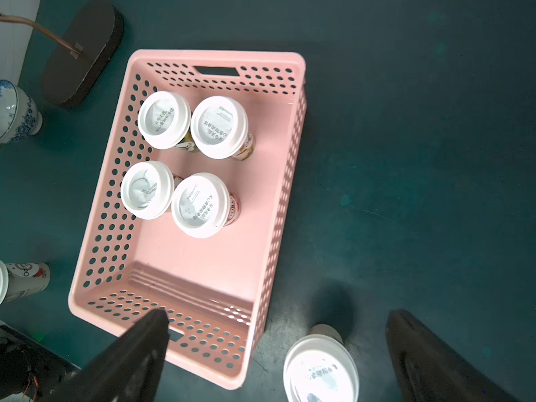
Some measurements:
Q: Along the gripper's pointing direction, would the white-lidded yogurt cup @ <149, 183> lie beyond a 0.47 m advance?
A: no
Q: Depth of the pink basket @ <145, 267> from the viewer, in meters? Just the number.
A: 0.368
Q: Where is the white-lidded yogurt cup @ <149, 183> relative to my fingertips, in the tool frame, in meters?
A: left: 0.162, then down: 0.032, then forward: 0.210
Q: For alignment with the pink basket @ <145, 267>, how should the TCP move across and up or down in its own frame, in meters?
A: left: 0.206, then down: 0.174
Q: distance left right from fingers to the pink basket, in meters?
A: left: 0.206
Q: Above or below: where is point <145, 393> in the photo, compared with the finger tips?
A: below
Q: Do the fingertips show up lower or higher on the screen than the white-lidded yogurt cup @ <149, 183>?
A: lower
